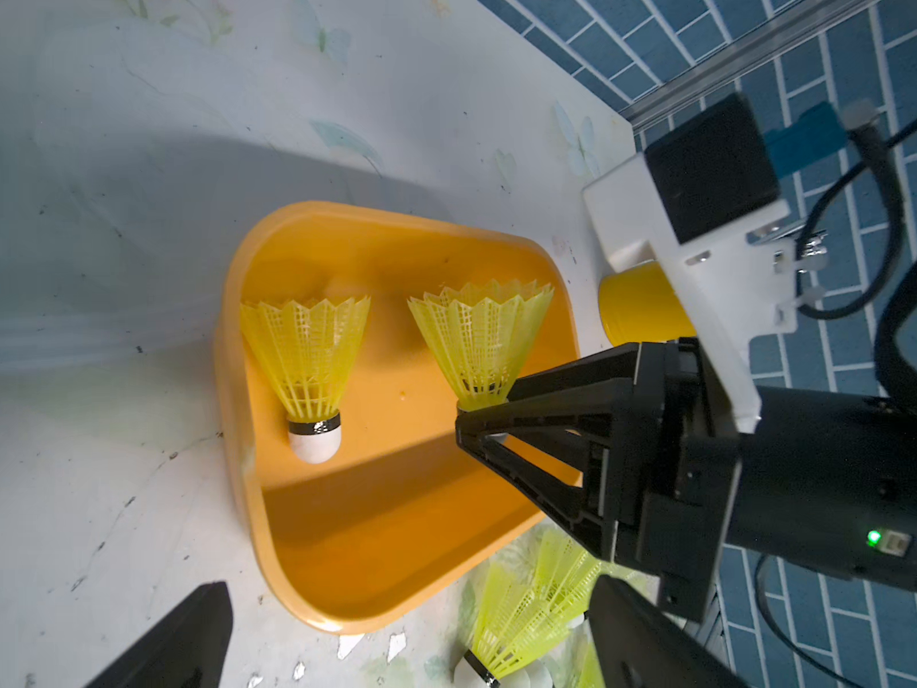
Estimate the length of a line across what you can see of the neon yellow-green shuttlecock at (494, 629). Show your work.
Actual span ≈ 6.3 cm
Edges: (470, 651), (535, 594)
Span in the image = √((535 - 470)² + (651 - 594)²) = 86 px
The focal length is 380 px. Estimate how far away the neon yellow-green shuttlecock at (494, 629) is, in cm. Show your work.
Depth = focal length × actual span / span in the image = 380 × 6.3 / 86 = 27.8 cm
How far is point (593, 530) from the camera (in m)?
0.143
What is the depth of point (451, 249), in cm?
22.8
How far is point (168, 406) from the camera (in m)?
0.175
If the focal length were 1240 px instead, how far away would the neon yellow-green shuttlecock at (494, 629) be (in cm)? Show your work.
Depth = focal length × actual span / span in the image = 1240 × 6.3 / 86 = 90.8 cm
